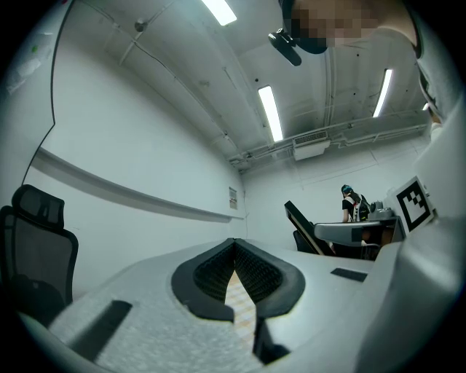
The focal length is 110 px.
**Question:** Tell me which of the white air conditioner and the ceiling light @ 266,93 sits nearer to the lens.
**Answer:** Comparing the white air conditioner with the ceiling light @ 266,93, the nearer to the camera is the ceiling light.

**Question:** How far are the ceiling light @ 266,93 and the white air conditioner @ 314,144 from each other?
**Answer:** The distance of the ceiling light @ 266,93 from the white air conditioner @ 314,144 is about 188 centimetres.

